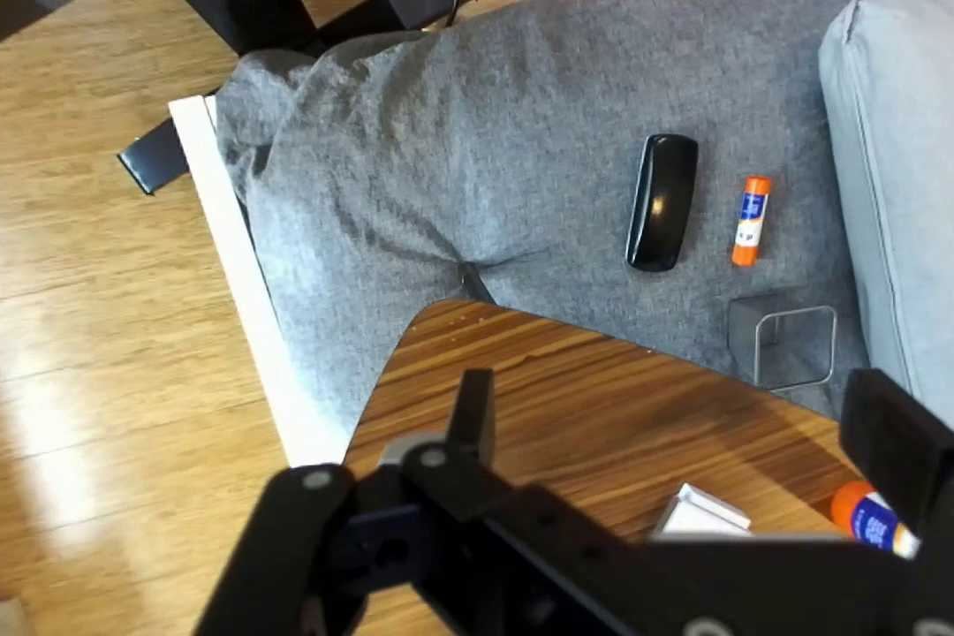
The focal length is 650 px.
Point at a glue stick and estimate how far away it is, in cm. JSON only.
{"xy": [758, 186], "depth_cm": 75.1}
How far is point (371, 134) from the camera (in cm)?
73.9
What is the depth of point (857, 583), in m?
0.09
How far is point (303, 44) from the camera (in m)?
0.87
